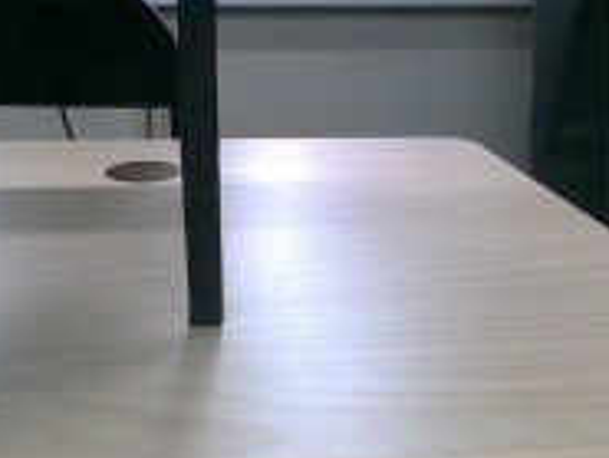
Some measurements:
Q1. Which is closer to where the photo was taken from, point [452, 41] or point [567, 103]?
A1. point [567, 103]

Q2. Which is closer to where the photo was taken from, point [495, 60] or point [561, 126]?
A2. point [561, 126]

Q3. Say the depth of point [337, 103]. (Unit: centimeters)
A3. about 152 centimetres

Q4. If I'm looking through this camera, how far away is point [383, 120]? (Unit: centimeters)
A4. about 155 centimetres

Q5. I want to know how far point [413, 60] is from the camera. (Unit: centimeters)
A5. about 151 centimetres

